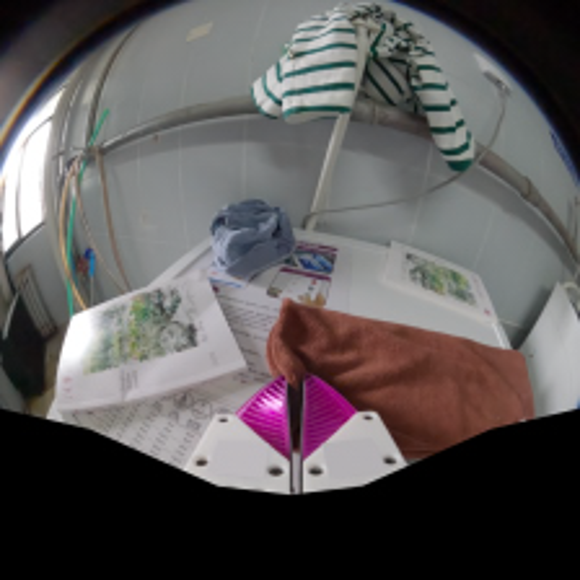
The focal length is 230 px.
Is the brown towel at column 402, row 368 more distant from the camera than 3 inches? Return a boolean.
True
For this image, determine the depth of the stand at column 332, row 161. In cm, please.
~33.6 centimeters.
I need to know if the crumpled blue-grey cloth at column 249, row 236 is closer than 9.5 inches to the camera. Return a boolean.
False
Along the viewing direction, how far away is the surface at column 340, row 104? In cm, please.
~17.7 centimeters.
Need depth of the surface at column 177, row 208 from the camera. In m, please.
~0.581 meters.
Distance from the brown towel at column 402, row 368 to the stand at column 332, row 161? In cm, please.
~32.9 centimeters.
